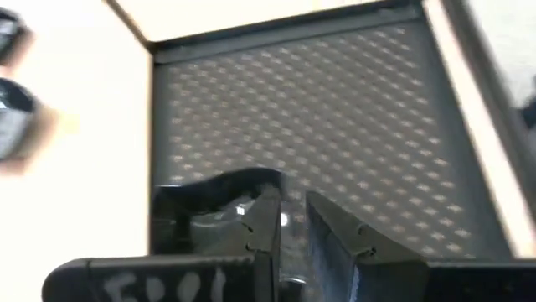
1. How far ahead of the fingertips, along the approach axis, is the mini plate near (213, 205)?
about 75 mm
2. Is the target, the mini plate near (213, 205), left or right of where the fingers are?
left
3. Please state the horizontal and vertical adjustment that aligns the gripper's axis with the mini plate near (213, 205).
left by 51 mm, down by 47 mm
